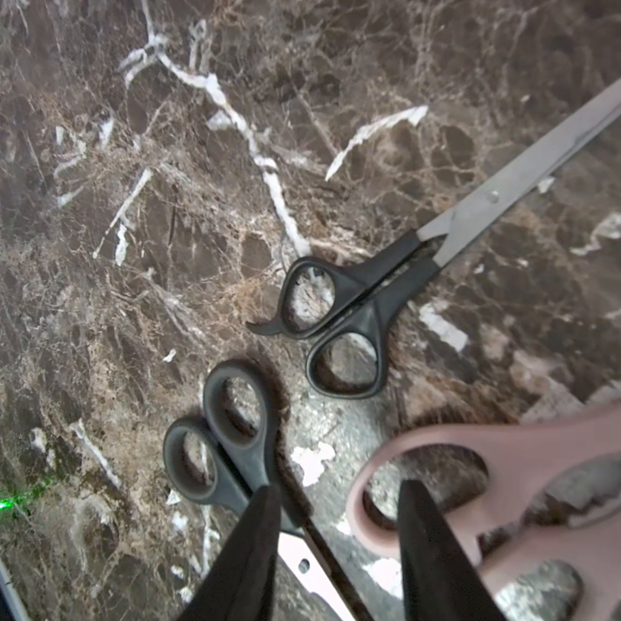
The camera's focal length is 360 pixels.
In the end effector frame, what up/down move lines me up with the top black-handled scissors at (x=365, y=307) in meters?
Up by 0.030 m.

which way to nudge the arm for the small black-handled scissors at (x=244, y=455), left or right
Left.

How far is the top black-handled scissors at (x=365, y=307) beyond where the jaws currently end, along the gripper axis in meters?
0.048 m.

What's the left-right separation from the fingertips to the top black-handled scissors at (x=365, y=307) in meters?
Right by 0.011 m.

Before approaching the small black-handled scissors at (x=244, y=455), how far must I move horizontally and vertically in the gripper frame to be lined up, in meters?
Left by 0.034 m / down by 0.025 m.

